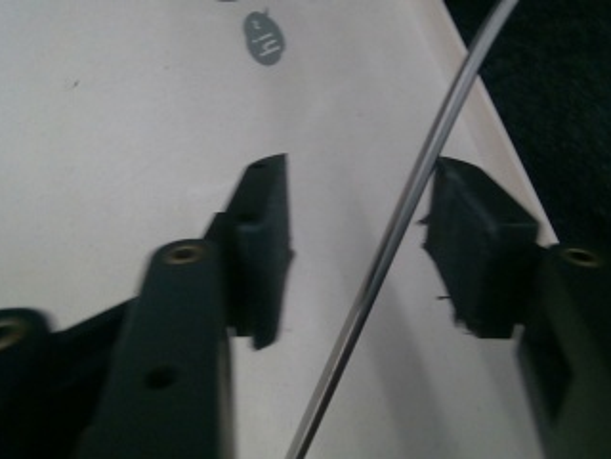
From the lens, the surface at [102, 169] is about 0.194 m away.
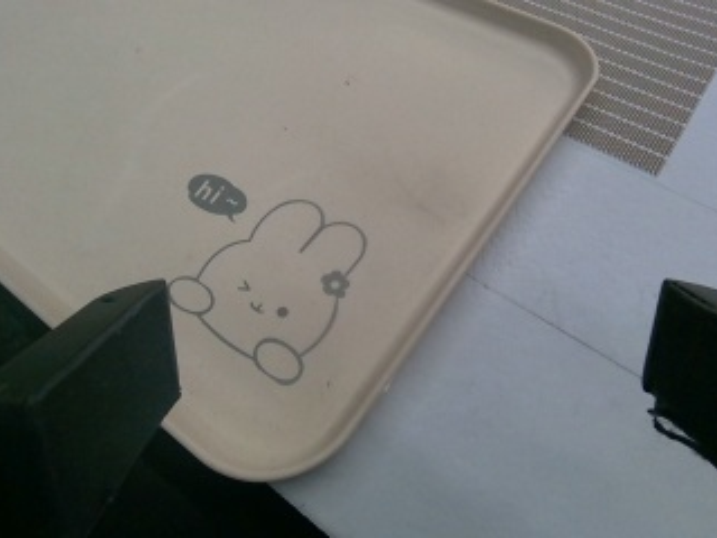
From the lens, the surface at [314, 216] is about 0.216 m away.
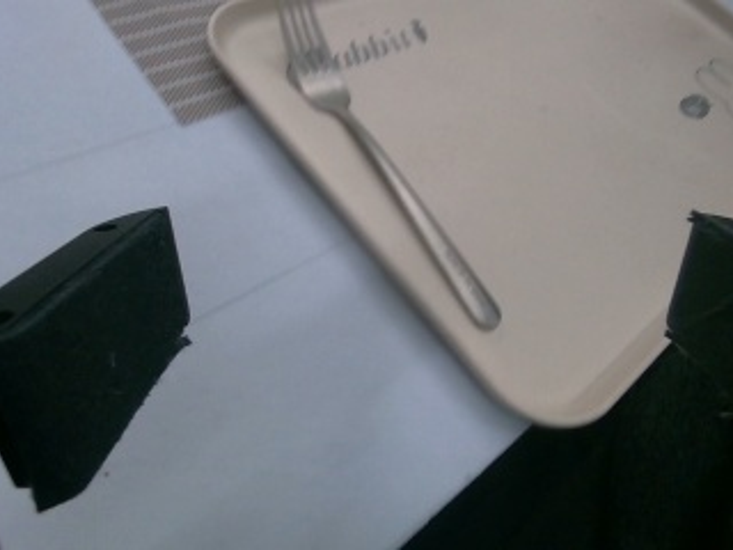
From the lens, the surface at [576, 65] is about 0.314 m away.
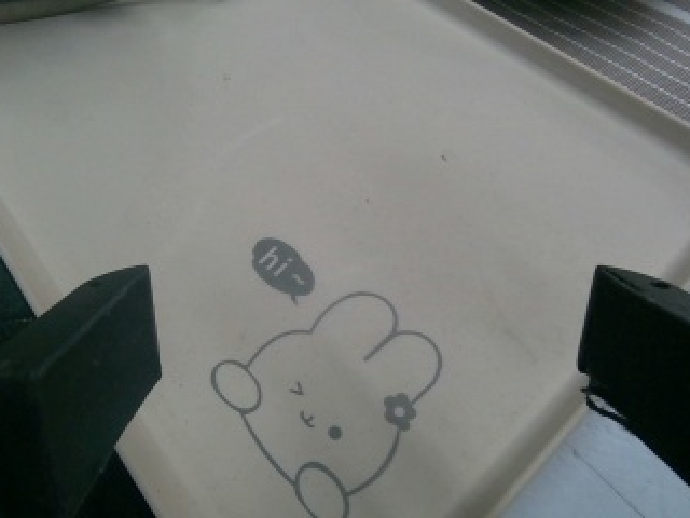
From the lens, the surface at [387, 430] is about 0.163 m away.
